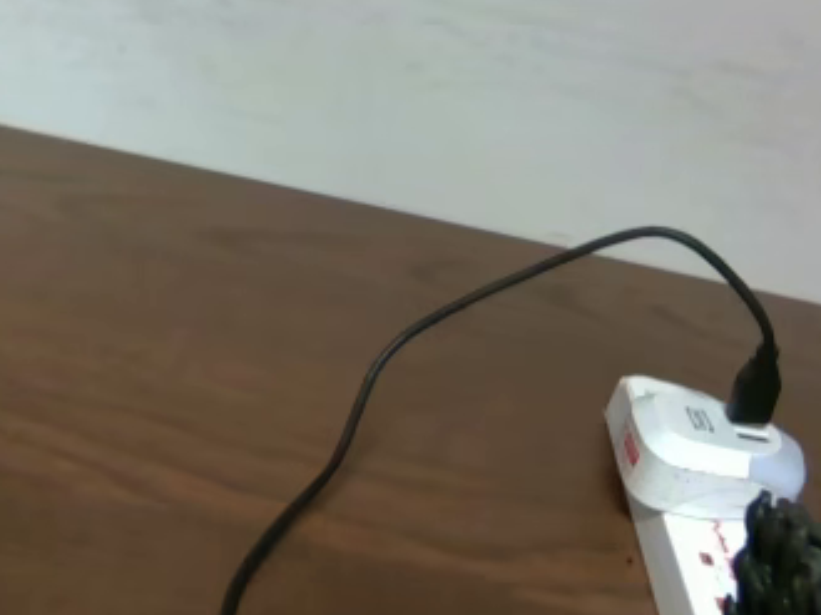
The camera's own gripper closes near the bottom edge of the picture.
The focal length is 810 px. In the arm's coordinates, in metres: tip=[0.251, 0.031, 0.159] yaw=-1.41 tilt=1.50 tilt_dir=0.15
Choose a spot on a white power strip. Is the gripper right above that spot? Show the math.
White power strip: at (687, 546)
Going straight down, the gripper lands: below the image
Offset right in the image ≈ 0.169 m
Offset up in the image ≈ 0.171 m
Image right, in the arm's axes = (cos(yaw), sin(yaw)) = (cos(-1.41), sin(-1.41)) = (0.160, -0.987)
Image up, in the arm's axes = (-sin(yaw), cos(yaw)) = (0.987, 0.160)
Move = offset right × image right + offset up × image up = 0.169 × (0.160, -0.987) + 0.171 × (0.987, 0.160) = (0.196, -0.139) m
New position = tip + move = (0.251, 0.031) + (0.196, -0.139) = (0.447, -0.108) m
Distance to move = √(0.196² + (-0.139)²) = 0.240 m
Lined up (within 0.02 m)? 0.240 ≥ 0.02, so no
